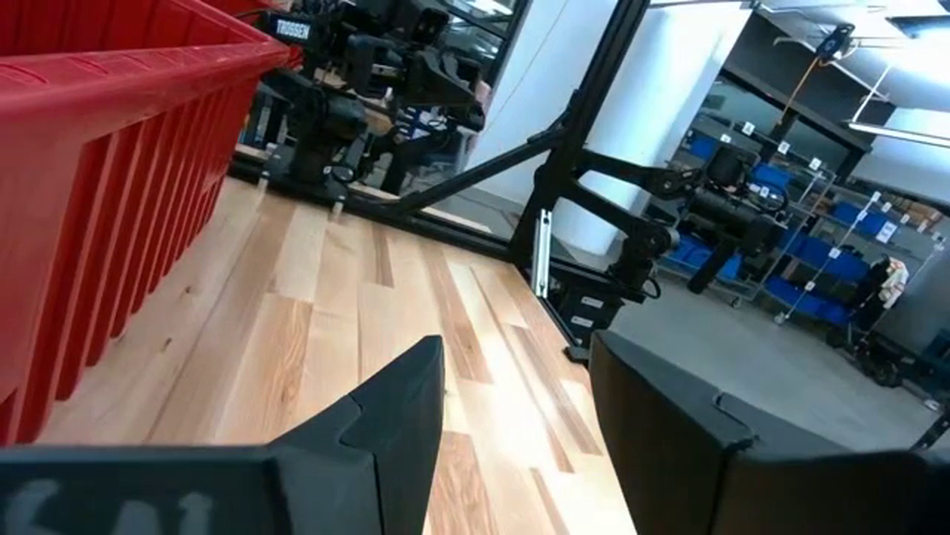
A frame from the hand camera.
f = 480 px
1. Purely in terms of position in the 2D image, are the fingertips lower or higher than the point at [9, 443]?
higher
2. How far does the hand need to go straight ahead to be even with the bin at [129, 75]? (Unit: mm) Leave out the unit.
81
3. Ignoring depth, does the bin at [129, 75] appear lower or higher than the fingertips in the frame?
higher
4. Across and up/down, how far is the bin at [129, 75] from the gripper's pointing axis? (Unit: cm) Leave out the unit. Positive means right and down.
(-13.1, -6.3)
